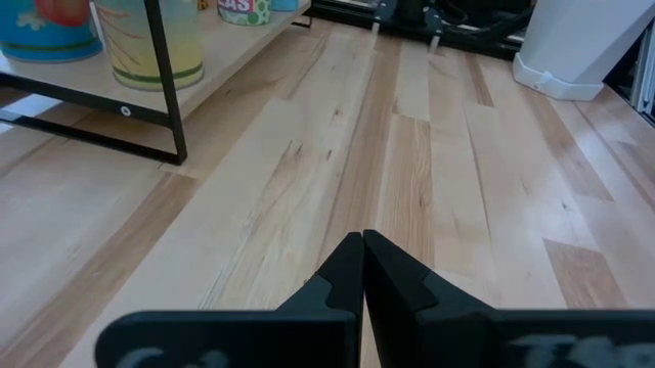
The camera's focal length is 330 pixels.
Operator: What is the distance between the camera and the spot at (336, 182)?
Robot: 271 mm
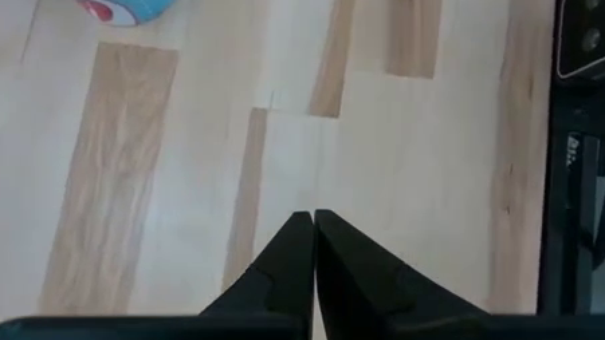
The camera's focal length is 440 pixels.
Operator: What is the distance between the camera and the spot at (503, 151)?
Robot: 212 mm
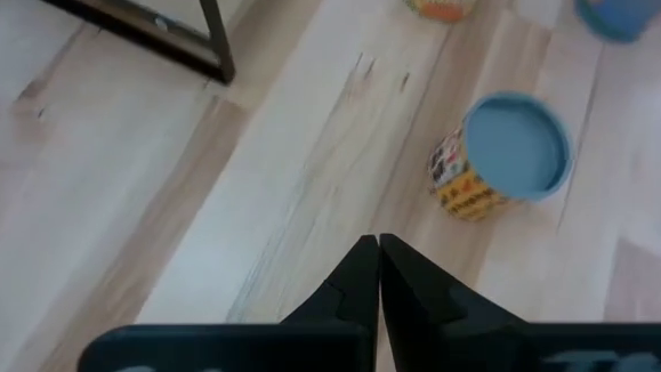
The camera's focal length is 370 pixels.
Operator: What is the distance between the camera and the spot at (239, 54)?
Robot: 258 mm
